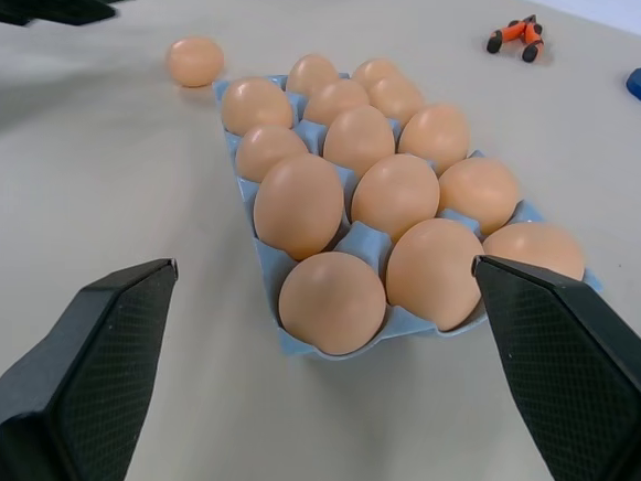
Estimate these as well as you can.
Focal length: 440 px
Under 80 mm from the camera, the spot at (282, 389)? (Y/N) N
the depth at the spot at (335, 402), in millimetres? 172 mm
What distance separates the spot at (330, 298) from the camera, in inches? 6.3 in
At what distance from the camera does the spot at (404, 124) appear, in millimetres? 280 mm
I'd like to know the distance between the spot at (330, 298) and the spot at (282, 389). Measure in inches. 1.8 in
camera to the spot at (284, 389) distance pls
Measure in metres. 0.174 m
